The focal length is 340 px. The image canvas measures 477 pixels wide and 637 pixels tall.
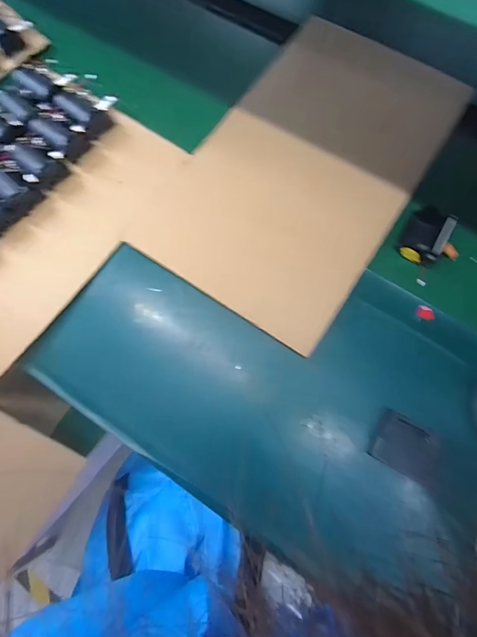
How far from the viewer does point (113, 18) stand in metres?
0.699

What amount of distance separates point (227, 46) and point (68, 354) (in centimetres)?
65.7

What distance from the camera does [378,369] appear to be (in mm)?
434

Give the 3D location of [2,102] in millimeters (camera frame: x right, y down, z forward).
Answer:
(-340, -311, 488)

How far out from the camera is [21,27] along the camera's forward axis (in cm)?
55.8

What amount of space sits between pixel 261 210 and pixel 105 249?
0.737ft

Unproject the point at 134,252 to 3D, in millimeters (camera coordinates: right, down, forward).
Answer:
(-144, -91, 466)

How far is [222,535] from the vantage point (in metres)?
0.454

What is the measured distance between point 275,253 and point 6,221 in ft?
1.245

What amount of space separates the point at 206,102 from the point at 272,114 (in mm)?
129

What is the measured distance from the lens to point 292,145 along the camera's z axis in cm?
52.1

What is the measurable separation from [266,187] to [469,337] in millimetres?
332

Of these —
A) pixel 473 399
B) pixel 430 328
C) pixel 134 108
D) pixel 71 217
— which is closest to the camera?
pixel 473 399

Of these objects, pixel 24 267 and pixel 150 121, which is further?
pixel 150 121

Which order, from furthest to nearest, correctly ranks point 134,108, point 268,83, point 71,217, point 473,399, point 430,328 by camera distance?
point 268,83
point 134,108
point 71,217
point 430,328
point 473,399

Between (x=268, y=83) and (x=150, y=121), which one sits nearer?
(x=150, y=121)

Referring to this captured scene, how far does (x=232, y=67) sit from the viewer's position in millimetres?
680

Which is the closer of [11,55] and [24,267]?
[24,267]

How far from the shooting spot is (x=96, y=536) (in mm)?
503

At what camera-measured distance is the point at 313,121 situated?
616 millimetres

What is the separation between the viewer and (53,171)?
483mm

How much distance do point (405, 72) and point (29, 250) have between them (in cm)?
61.9

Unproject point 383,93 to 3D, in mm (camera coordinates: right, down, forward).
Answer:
(235, -364, 548)
